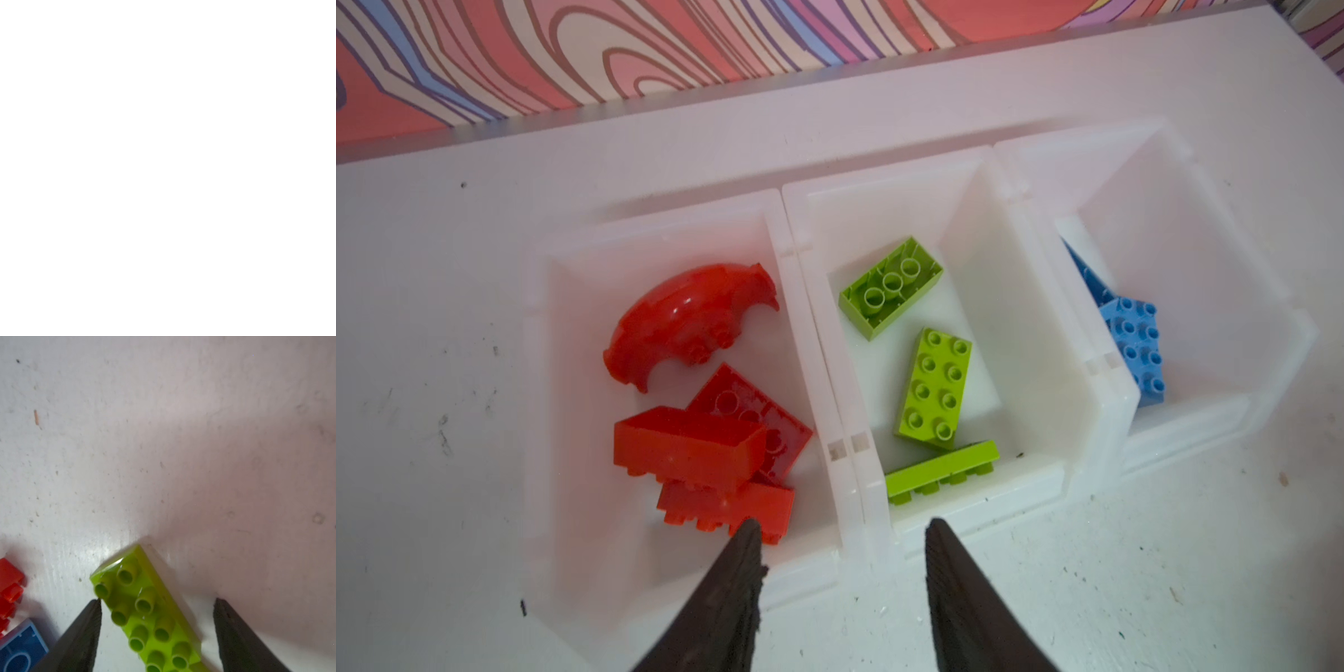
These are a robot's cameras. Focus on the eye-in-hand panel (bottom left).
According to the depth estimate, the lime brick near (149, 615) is 3.7 inches from the camera.
